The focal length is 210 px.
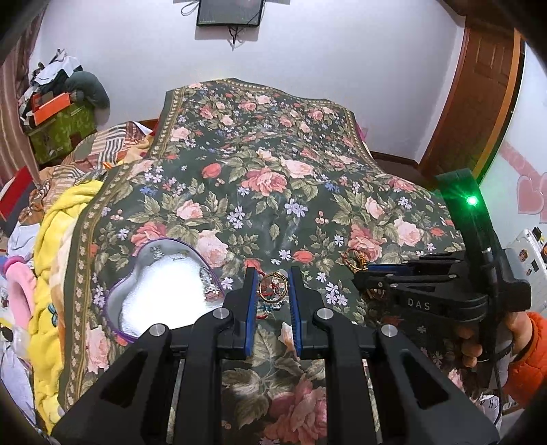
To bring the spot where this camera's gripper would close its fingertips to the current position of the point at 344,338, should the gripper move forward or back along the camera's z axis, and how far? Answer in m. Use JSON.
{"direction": "back", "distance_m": 0.067}

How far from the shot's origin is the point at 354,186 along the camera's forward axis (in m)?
0.31

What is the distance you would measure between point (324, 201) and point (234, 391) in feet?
0.79

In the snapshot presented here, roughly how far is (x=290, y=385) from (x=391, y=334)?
11.1 cm

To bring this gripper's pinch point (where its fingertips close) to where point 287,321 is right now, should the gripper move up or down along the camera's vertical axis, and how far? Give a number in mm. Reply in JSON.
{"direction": "down", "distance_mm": 56}

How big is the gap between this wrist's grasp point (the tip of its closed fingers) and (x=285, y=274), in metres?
0.08

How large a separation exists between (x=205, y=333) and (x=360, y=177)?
0.34 m

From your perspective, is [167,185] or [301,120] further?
[301,120]

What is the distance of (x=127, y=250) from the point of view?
0.19m

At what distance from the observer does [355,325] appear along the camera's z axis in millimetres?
72

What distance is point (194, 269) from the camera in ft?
0.55

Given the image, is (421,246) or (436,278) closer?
(436,278)

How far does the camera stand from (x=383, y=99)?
1438 mm

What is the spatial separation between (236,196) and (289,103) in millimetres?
606

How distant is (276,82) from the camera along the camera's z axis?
127.6 cm

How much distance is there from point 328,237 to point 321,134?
546 millimetres

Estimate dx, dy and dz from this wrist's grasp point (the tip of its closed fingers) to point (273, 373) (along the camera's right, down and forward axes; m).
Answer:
(0.000, 0.084, 0.002)

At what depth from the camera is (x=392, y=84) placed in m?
1.33

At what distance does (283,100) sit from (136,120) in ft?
4.08

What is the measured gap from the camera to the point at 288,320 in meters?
0.17

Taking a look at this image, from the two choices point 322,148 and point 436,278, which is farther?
point 322,148

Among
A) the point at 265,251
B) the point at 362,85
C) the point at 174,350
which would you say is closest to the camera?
the point at 174,350

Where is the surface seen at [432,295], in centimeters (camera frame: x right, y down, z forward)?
(10.9, 5.1, 10.8)

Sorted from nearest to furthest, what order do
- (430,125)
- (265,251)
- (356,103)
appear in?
1. (265,251)
2. (356,103)
3. (430,125)

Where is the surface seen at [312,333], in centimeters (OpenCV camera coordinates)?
(1.5, 4.3, 7.1)

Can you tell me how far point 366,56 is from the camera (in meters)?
1.14

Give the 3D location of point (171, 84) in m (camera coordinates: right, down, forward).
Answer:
(-0.725, -0.955, 1.116)
